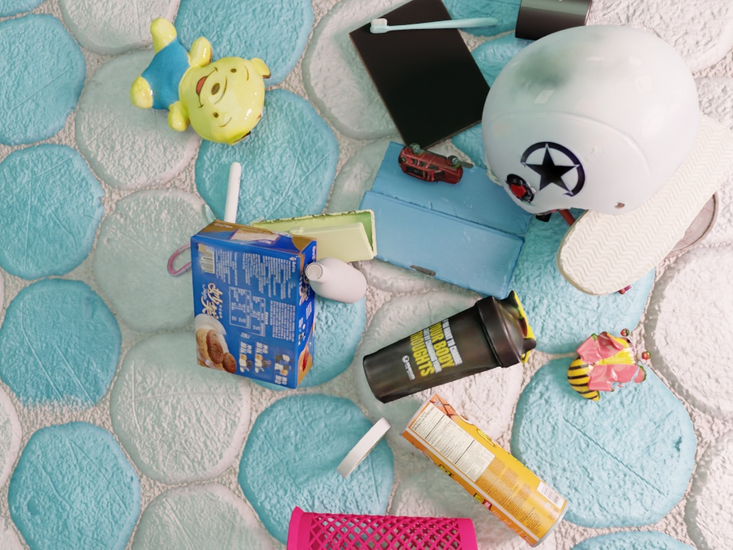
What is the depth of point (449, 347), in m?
0.878
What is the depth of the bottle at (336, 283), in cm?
91.5
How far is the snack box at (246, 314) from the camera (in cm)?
95.3
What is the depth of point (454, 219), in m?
0.944
